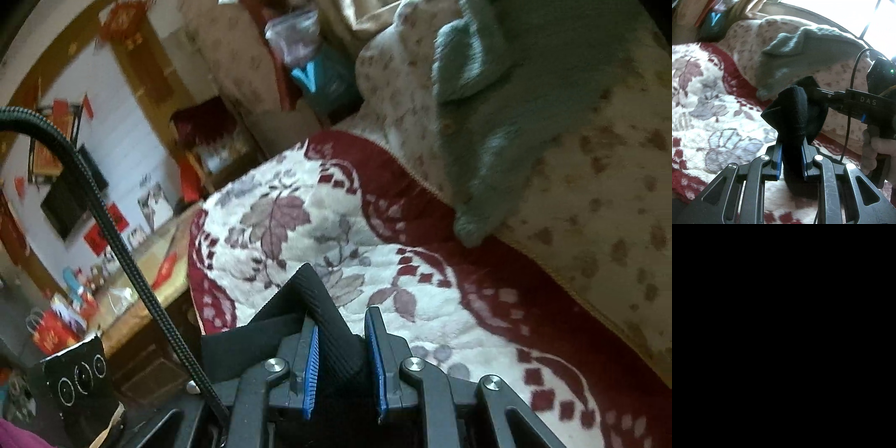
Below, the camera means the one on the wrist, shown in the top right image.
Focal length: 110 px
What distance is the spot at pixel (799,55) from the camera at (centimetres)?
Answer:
The spot at pixel (799,55) sits about 45.3 cm away.
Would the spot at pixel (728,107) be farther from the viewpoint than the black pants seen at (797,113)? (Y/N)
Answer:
Y
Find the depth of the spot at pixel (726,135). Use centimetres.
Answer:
About 22.5 cm from the camera.
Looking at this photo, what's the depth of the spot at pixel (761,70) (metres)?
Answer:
Somewhere near 0.465 m.
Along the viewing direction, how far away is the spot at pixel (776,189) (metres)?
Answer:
Estimated at 0.172 m.
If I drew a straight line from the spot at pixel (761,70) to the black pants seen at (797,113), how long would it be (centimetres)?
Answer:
The distance is about 43.5 cm.
